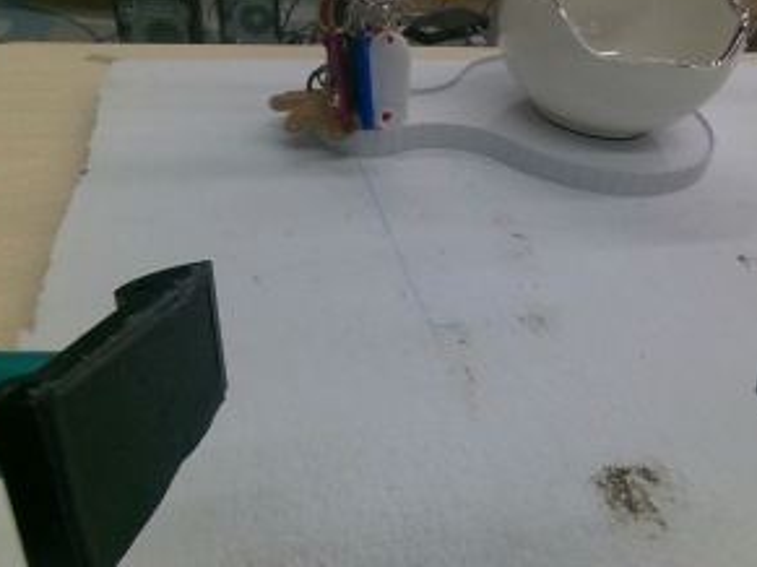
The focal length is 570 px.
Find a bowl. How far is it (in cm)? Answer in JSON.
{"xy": [623, 14], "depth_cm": 36.6}
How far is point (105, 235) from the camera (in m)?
0.234
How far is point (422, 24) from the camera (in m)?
2.287
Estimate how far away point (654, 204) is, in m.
0.310
